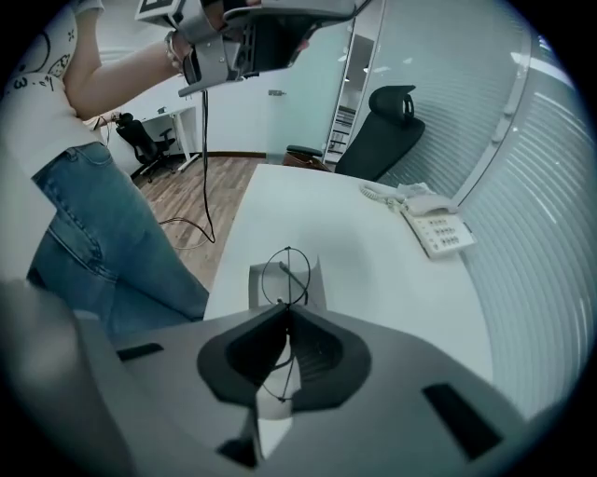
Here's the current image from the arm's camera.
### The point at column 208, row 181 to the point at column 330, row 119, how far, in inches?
Straight line: 73.6 inches.

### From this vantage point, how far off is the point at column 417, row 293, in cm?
18.4 centimeters from the camera.

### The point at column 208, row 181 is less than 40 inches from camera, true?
nope

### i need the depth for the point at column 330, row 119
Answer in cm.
About 163.1 centimeters from the camera.

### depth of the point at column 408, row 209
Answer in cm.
Around 28.5 centimeters.

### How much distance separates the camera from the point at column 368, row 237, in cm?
Approximately 24.6 centimeters.

